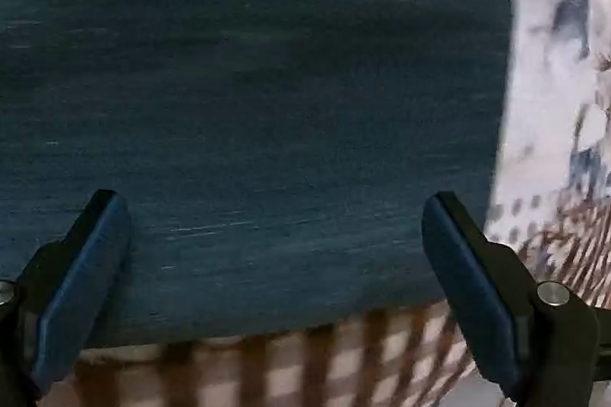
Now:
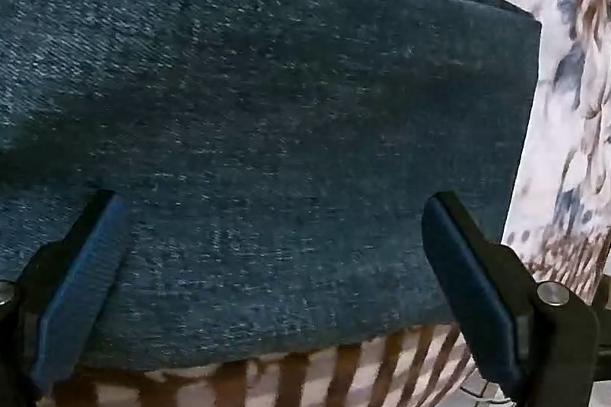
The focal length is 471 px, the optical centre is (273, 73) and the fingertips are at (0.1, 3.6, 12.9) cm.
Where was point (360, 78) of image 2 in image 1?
[272, 22]
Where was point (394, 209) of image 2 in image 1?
[360, 175]
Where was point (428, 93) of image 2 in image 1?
[375, 41]
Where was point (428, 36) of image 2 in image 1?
out of view
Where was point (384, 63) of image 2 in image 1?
[296, 2]
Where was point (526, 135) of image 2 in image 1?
[509, 85]
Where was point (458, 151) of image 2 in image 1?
[426, 107]
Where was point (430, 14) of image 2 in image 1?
out of view
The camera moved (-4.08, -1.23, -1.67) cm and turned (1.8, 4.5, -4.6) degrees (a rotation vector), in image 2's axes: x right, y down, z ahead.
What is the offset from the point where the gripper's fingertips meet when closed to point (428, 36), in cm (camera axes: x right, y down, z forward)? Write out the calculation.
Same point in image 1: out of view, so can't triangulate
Depth ≈ 15.6 cm
Right of the camera ≈ 5.3 cm
Down from the camera ≈ -1.3 cm
Offset = (right, down, depth) - fingertips = (5.3, -1.3, 15.6) - (0.1, 3.6, 12.9) = (5.2, -4.9, 2.7) cm
Between the fingers? no
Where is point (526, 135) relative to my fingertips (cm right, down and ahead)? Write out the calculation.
Same point in image 1: (509, 85)
Lens distortion: too large to triangulate
Depth ≈ 20.9 cm
Right of the camera ≈ 12.6 cm
Down from the camera ≈ 3.1 cm
Offset = (right, down, depth) - fingertips = (12.6, 3.1, 20.9) - (0.1, 3.6, 12.9) = (12.5, -0.5, 8.0) cm
Between the fingers? no
